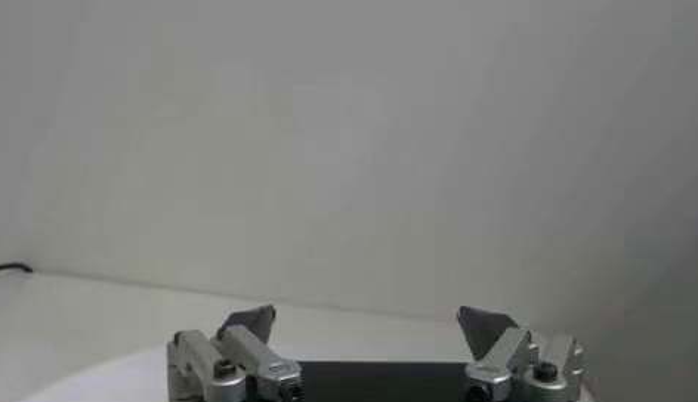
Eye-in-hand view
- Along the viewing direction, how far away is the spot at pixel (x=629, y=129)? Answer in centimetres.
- The depth is 53.5 cm.
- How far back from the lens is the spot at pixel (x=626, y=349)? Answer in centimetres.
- Roughly 59.6 cm from the viewpoint.
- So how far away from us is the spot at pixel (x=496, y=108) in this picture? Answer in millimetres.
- I'd say 537 mm.
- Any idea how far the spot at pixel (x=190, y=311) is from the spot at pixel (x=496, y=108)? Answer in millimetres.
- I get 412 mm.
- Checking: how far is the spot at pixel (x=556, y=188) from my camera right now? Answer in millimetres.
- 553 mm, roughly.
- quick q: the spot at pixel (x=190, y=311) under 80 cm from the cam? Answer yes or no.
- Yes
